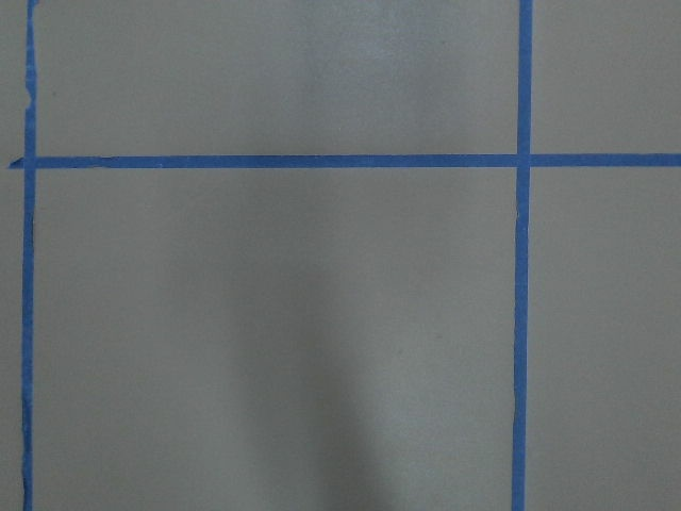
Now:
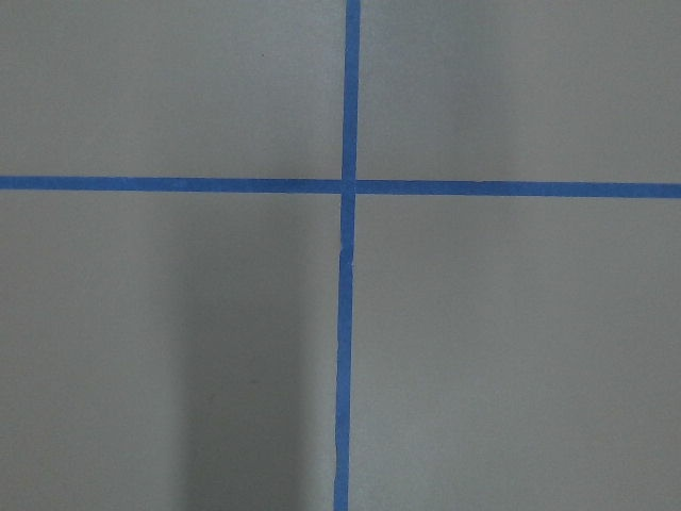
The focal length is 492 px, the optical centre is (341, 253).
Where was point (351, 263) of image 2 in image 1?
[527, 229]
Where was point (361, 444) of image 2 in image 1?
[538, 389]
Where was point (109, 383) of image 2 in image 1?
[308, 340]
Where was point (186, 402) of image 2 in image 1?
[379, 355]
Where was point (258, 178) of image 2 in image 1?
[440, 154]
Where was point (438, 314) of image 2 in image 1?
[607, 273]
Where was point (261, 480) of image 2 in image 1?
[448, 423]
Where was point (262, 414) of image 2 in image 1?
[448, 365]
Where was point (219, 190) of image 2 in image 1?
[405, 165]
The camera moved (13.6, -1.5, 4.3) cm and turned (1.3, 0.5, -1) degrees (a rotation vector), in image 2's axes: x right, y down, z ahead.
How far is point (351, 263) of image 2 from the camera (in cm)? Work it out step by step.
Same point in image 1: (527, 229)
Lens distortion: small
Corrected for the turn = (527, 229) rotated by (-1.3, -0.5, 1) degrees = (522, 243)
Shift in x = 522 - 351 = 171 px
Pixels from centre = 522 - 341 = 181 px
Depth = (focal length × move right - pixels from centre × move ahead) / shift = (492 × 13.6 - 181 × 4.3) / 171 = (6691.2 - 778.3) / 171 = 5912.9 / 171 = 34.6 cm
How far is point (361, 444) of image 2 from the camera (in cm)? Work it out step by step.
Same point in image 1: (538, 389)
Lens distortion: small
Corrected for the turn = (538, 389) rotated by (-1.3, -0.5, 1) degrees = (532, 404)
Shift in x = 532 - 361 = 171 px
Pixels from centre = 532 - 341 = 191 px
Depth = (focal length × move right - pixels from centre × move ahead) / shift = (492 × 13.6 - 191 × 4.3) / 171 = (6691.2 - 821.3) / 171 = 5869.9 / 171 = 34.3 cm
